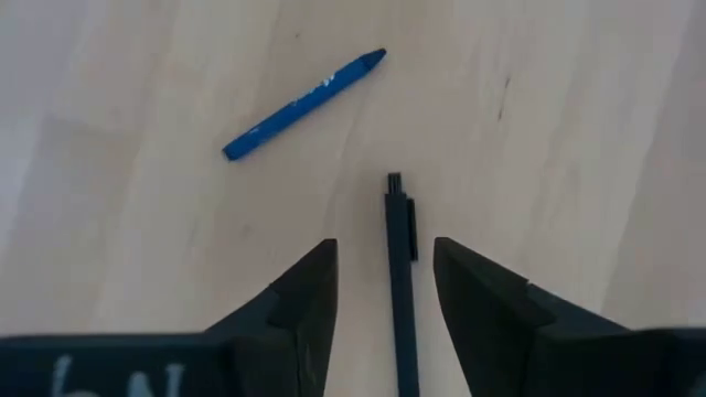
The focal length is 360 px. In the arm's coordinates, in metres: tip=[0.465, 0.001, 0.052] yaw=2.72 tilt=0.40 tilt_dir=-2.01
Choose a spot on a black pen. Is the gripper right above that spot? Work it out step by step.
Black pen: pixel (399, 275)
Where the gripper would land: (372, 241)
Offset right in the image ≈ 0.012 m
Offset up in the image ≈ -0.015 m
Image right, in the arm's axes = (cos(yaw), sin(yaw)) = (cos(2.72), sin(2.72)) = (-0.912, 0.409)
Image up, in the arm's axes = (-sin(yaw), cos(yaw)) = (-0.409, -0.912)
Move = offset right × image right + offset up × image up = 0.012 × (-0.912, 0.409) + (-0.015) × (-0.409, -0.912) = (-0.005, 0.019) m
Target = tip + move = (0.465, 0.001) + (-0.005, 0.019) = (0.460, 0.020) m
Distance to move = √((-0.005)² + 0.019²) = 0.01965 m
Lined up (within 0.02 m)? 0.01965 < 0.02, so yes
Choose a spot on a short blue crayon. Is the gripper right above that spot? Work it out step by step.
Short blue crayon: pixel (303, 104)
Where the gripper would land: (372, 241)
Offset right in the image ≈ -0.032 m
Offset up in the image ≈ 0.064 m
Image right, in the arm's axes = (cos(yaw), sin(yaw)) = (cos(2.72), sin(2.72)) = (-0.912, 0.409)
Image up, in the arm's axes = (-sin(yaw), cos(yaw)) = (-0.409, -0.912)
Move = offset right × image right + offset up × image up = -0.032 × (-0.912, 0.409) + 0.064 × (-0.409, -0.912) = (0.003, -0.071) m
Target = tip + move = (0.465, 0.001) + (0.003, -0.071) = (0.468, -0.070) m
Distance to move = √(0.003² + (-0.071)²) = 0.071 m
Lined up (within 0.02 m)? 0.071 ≥ 0.02, so no
